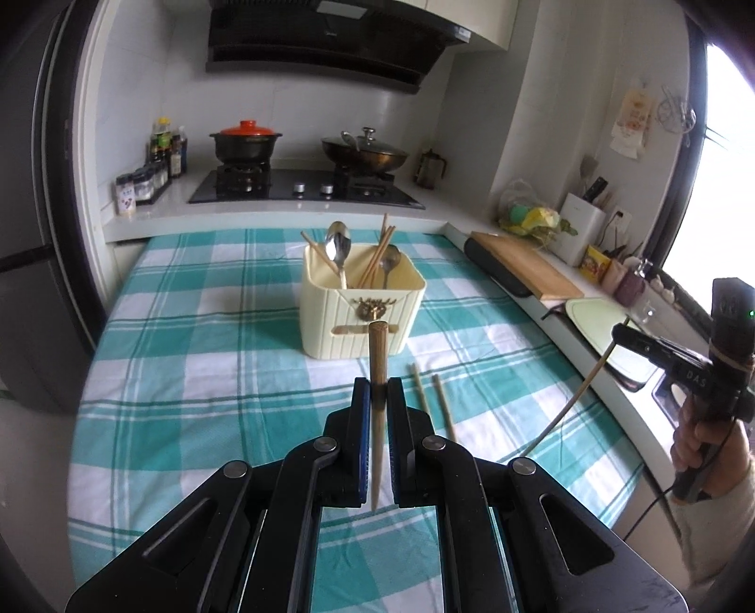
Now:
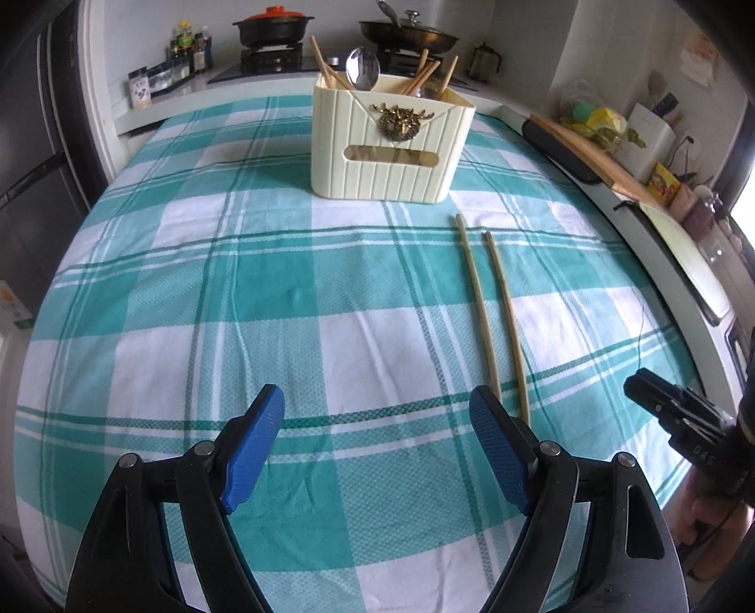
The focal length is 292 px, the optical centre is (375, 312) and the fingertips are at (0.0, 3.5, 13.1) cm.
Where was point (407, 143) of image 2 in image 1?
[377, 320]
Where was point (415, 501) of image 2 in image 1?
[409, 556]
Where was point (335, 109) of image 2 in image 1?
[325, 302]
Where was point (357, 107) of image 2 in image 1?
[342, 301]
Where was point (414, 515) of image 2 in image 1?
[409, 564]
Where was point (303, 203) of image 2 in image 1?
[300, 364]
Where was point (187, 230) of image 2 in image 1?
[212, 385]
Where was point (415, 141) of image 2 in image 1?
[382, 318]
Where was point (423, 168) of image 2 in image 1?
[387, 334]
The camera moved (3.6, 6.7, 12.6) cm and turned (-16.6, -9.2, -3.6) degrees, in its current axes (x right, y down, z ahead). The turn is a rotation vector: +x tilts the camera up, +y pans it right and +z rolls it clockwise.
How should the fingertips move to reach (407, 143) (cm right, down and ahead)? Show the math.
Match in image 1: (377, 320)
Lens distortion: too large to triangulate
Depth by eye: about 25.1 cm
Right of the camera: about 3.2 cm
Down from the camera: about -16.6 cm
From the fingertips = (right, down, depth) - fingertips = (3.2, -16.6, 25.1) - (0.0, 3.5, 13.1) = (3.2, -20.1, 12.0) cm
Is that point where the fingertips would close? no
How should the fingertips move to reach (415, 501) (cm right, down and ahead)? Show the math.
Match in image 1: (409, 556)
Lens distortion: too large to triangulate
Depth by eye: about 14.8 cm
Right of the camera: about 2.4 cm
Down from the camera: about 11.4 cm
From the fingertips = (right, down, depth) - fingertips = (2.4, 11.4, 14.8) - (0.0, 3.5, 13.1) = (2.4, 7.9, 1.7) cm
Is that point where the fingertips would close? no
